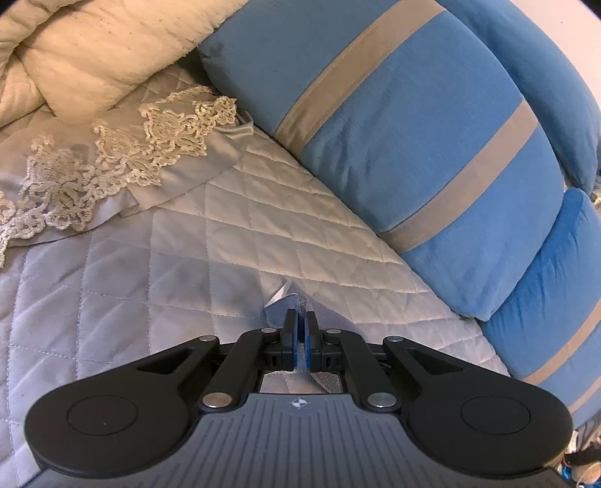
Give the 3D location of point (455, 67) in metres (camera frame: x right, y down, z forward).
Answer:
(0.205, -0.242, 0.261)

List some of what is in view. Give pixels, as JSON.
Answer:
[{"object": "lace-trimmed cover", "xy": [113, 165]}, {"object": "garment", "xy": [280, 302]}, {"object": "cream blanket", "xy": [94, 49]}]

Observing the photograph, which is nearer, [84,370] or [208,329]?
[84,370]

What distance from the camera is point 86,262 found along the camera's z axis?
148 millimetres

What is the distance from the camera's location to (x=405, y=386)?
7.2cm

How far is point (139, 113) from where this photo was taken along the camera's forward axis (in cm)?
23.7

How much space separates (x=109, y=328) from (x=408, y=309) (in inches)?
12.46

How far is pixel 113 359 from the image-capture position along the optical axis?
128 millimetres

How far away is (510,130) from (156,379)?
1.475ft

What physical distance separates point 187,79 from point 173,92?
7.0 centimetres

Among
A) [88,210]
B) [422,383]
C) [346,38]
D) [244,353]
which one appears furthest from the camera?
[346,38]

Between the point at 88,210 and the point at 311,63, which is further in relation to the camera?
the point at 311,63

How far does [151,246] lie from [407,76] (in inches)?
13.15

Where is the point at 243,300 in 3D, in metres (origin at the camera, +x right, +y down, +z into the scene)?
(-0.043, 0.037, 0.211)

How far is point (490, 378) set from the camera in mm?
61

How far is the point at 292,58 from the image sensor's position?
0.284m

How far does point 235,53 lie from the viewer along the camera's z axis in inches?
11.18

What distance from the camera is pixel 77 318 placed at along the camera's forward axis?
126 mm
